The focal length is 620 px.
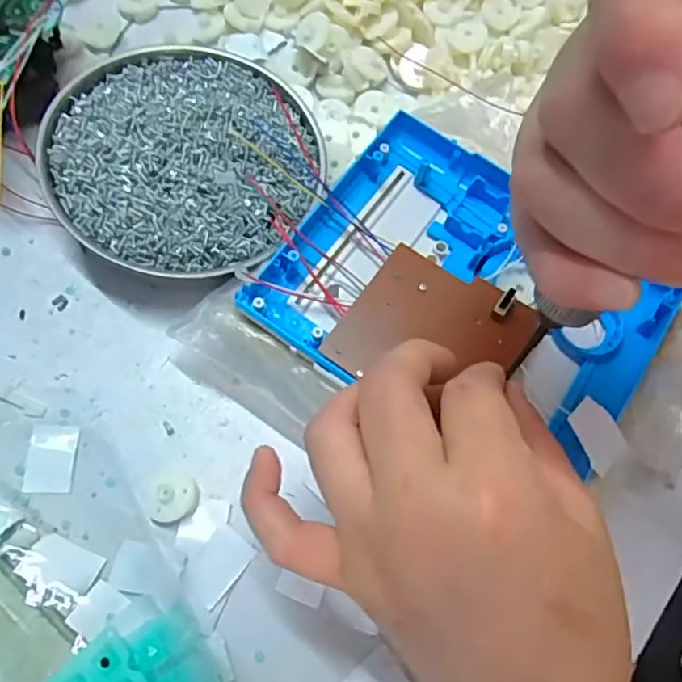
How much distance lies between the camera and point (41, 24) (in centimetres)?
31.0

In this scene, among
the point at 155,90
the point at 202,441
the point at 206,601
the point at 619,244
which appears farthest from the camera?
the point at 155,90

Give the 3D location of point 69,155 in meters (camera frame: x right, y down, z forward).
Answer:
(-0.129, -0.088, 0.293)

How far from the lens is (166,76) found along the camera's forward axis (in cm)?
32.4

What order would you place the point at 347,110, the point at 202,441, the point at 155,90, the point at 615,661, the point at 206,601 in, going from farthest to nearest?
the point at 347,110 > the point at 155,90 > the point at 202,441 > the point at 206,601 > the point at 615,661

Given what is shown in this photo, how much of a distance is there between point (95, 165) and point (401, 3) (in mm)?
204

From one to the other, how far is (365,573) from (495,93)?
26.5 cm

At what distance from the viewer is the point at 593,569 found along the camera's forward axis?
181 millimetres

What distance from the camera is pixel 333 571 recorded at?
0.204m

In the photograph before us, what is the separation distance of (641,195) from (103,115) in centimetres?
26.0

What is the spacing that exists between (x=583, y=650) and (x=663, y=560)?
143mm

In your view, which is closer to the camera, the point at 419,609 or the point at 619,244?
the point at 619,244

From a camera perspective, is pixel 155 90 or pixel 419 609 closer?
pixel 419 609

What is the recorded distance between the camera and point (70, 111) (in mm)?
306

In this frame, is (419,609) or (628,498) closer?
(419,609)

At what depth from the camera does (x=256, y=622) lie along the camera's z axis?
0.853ft

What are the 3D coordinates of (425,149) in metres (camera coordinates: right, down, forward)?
(0.042, -0.096, 0.309)

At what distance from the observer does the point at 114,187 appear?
28.8cm

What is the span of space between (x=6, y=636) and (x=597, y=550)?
0.725 ft

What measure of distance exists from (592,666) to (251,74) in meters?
0.307

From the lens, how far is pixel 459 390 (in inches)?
7.91

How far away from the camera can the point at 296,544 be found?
205 mm

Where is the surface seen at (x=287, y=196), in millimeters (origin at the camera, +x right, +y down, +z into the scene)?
(-26, -71, 305)
